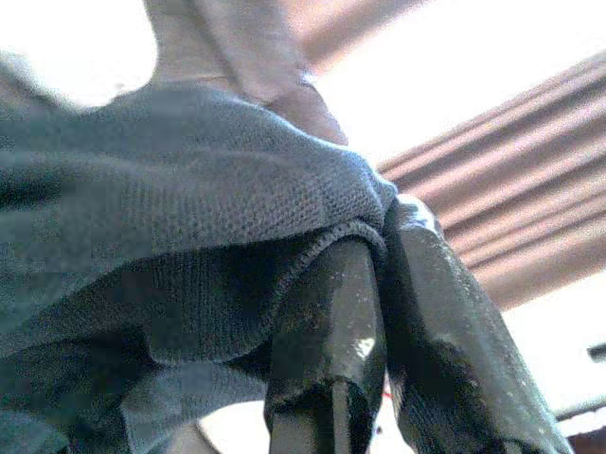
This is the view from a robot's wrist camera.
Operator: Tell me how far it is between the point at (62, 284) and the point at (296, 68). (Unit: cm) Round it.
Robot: Between the point at (62, 284) and the point at (296, 68), the distance is 92 centimeters.
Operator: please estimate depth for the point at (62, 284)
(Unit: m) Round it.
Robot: The camera sees the point at (62, 284) at a depth of 0.07 meters.
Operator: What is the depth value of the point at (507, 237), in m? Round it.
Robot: Relative to the camera, the point at (507, 237) sits at a depth of 1.04 meters.
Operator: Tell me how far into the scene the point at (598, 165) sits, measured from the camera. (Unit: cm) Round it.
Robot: The point at (598, 165) is at a depth of 95 centimeters.
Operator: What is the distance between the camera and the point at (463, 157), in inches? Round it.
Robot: In camera coordinates, the point at (463, 157) has a depth of 41 inches.
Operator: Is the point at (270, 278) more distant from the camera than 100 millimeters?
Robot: No.
